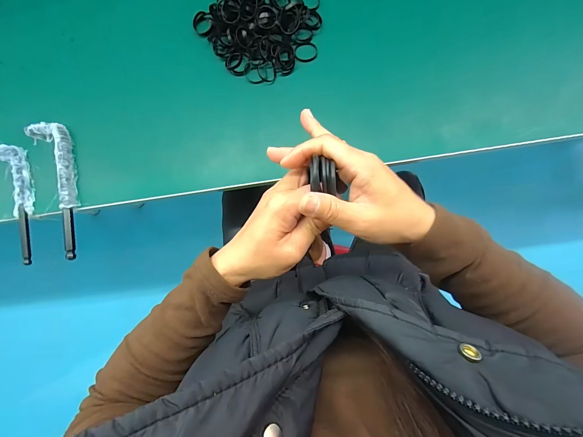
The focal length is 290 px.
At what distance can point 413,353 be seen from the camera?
162 millimetres

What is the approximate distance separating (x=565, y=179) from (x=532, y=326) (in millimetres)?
1199

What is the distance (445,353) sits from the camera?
0.159 m

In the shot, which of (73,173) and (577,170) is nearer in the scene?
(73,173)

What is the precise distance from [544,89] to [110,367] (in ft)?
1.881

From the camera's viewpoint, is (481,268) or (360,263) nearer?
(481,268)

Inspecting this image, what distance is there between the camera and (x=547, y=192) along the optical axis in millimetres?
1165

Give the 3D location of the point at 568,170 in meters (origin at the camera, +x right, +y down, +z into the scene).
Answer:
(1.017, -0.176, 1.052)

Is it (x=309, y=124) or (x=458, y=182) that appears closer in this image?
(x=309, y=124)

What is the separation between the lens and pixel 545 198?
1.188 meters

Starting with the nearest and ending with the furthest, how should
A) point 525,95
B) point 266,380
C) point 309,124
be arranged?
point 266,380 < point 309,124 < point 525,95

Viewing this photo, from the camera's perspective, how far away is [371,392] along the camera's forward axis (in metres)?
0.181

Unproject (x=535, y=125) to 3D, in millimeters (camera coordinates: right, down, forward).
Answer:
(290, -111, 340)

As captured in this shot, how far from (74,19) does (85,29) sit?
0.063 ft

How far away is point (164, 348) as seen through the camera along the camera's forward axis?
0.858ft

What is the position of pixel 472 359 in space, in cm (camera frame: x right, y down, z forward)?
(9.8, 7.7, 15.6)

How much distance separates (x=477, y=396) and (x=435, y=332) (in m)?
0.038

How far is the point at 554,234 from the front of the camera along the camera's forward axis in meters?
1.330

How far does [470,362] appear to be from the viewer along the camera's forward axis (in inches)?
6.12

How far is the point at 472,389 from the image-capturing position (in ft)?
0.474

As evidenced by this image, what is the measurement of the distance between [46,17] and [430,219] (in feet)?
1.813

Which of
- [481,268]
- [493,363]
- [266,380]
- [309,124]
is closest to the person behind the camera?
[266,380]

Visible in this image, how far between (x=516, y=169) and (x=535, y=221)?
332 millimetres
